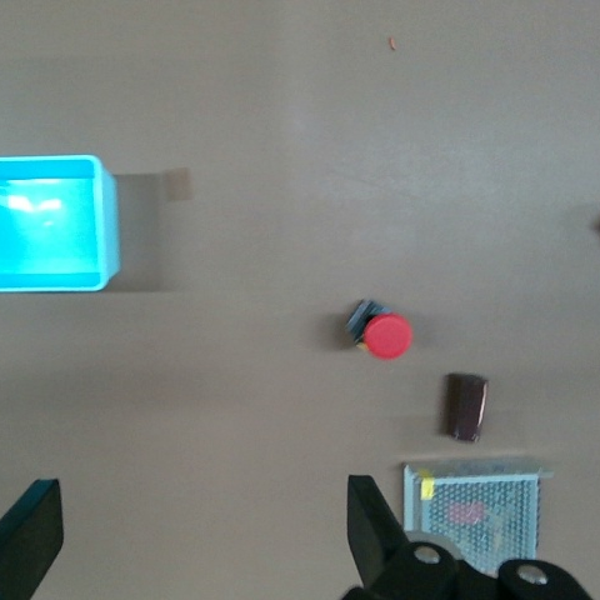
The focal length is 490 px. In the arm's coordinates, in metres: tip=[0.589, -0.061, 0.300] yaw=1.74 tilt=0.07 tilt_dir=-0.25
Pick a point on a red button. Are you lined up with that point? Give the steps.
Red button: at (385, 334)
Where the gripper would land: (236, 320)
Gap right in the image ≈ 0.123 m
Gap up in the image ≈ 0.001 m
Image right, in the arm's axes = (cos(yaw), sin(yaw)) = (cos(1.74), sin(1.74)) = (-0.168, 0.986)
Image up, in the arm's axes = (-sin(yaw), cos(yaw)) = (-0.986, -0.168)
Move = gap right × image right + gap up × image up = 0.123 × (-0.168, 0.986) + 0.001 × (-0.986, -0.168) = (-0.022, 0.121) m
Goal = tip + move = (0.589, -0.061) + (-0.022, 0.121) = (0.567, 0.060) m
Distance to move = √((-0.022)² + 0.121²) = 0.123 m
Lined up (within 0.02 m)? 0.123 ≥ 0.02, so no
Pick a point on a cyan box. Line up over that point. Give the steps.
Cyan box: at (108, 225)
Where the gripper would land: (236, 320)
Gap right in the image ≈ -0.106 m
Gap up in the image ≈ 0.092 m
Image right, in the arm's axes = (cos(yaw), sin(yaw)) = (cos(1.74), sin(1.74)) = (-0.168, 0.986)
Image up, in the arm's axes = (-sin(yaw), cos(yaw)) = (-0.986, -0.168)
Move = gap right × image right + gap up × image up = -0.106 × (-0.168, 0.986) + 0.092 × (-0.986, -0.168) = (-0.073, -0.120) m
Goal = tip + move = (0.589, -0.061) + (-0.073, -0.120) = (0.516, -0.181) m
Distance to move = √((-0.073)² + (-0.120)²) = 0.140 m
Lined up before the move (within 0.02 m)? 0.140 ≥ 0.02, so no
